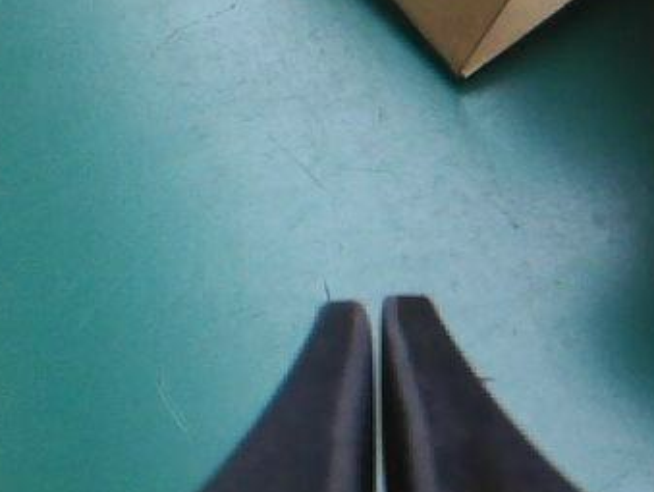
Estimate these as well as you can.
Does the camera see point (166, 471) from a shorter distance than point (394, 438)?
No

Work out how far point (641, 487) is from the camera's viewpoint.
Point (641, 487) is at a depth of 26.6cm.

What distance separates point (292, 273) from the camera?
Point (292, 273) lies at roughly 30.2cm from the camera.

